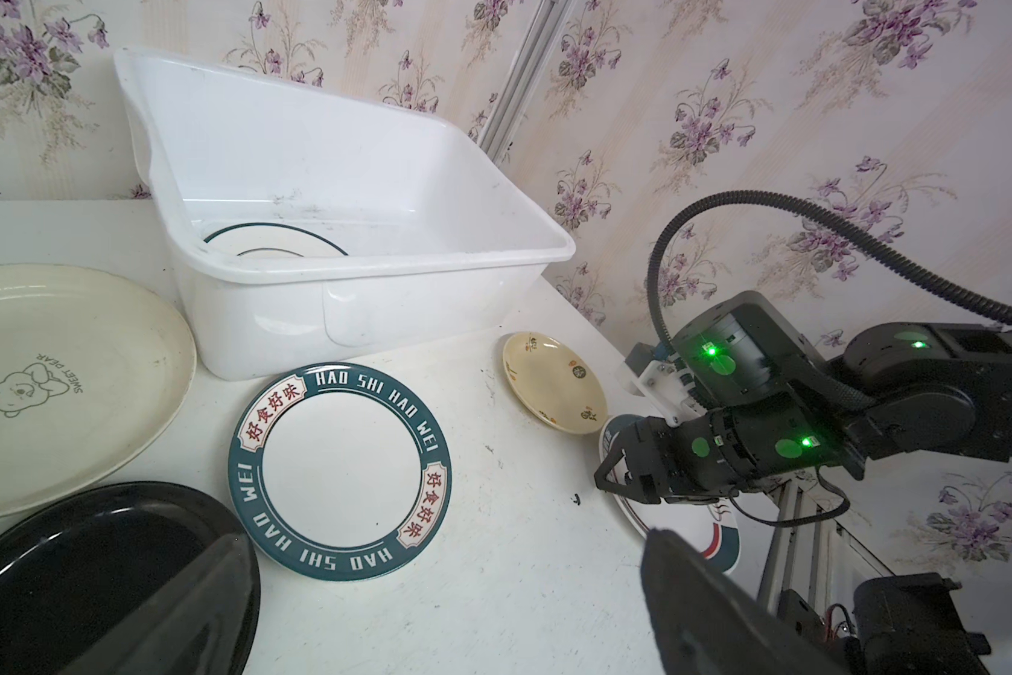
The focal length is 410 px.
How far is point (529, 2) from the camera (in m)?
0.683
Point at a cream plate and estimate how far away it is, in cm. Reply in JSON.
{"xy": [36, 364], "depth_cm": 29.9}
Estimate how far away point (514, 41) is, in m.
0.719
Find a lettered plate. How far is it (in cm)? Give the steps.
Pixel: (338, 455)
Opposite edges: (229, 471), (451, 471)
Size in the image = 451 - 229 = 222 px
Actual size: about 17.7 cm
Depth = focal length * actual size / size in the image = 410 * 17.7 / 222 = 32.7 cm
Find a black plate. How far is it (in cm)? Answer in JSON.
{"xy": [76, 566], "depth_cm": 23.3}
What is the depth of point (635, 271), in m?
0.717
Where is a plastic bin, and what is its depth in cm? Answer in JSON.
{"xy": [253, 148], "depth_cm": 49.4}
